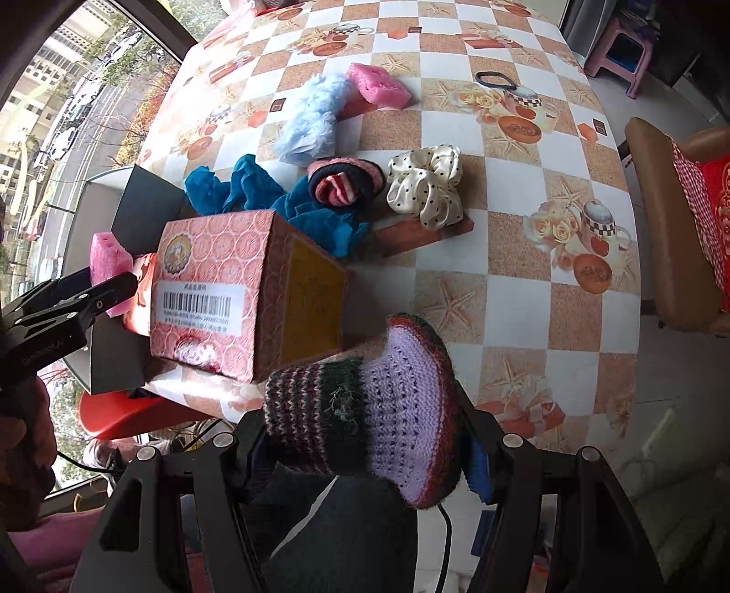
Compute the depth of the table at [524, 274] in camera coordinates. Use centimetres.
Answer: Around 22.9cm
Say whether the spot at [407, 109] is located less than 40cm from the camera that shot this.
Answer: Yep
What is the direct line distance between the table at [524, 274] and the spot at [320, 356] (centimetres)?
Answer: Around 19.3cm
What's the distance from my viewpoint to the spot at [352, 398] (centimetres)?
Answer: Around 8.7cm
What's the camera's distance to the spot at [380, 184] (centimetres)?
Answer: Around 21.9cm
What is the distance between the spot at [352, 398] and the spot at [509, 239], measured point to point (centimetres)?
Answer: Around 22.1cm
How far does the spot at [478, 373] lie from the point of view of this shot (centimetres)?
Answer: Around 23.3cm
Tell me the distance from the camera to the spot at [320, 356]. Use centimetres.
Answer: Around 19.6cm
